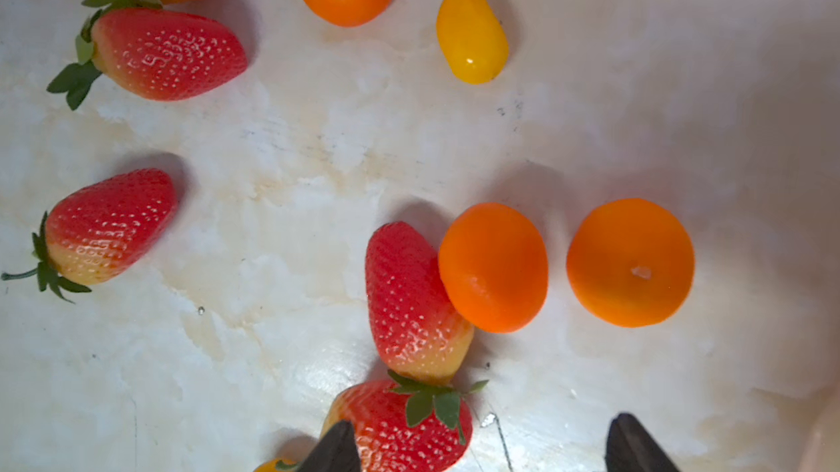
Q: Suppose the right side of the image were blacked out. Would the round orange tangerine at pixel 631,256 be hidden?
A: yes
Q: From the camera's view, is it untrue that the round orange tangerine at pixel 631,256 is not to the left of the strawberry at pixel 101,225?
A: no
Q: Dragging the strawberry at pixel 101,225 to the right in the image: away from the centre or toward the centre?
A: toward the centre
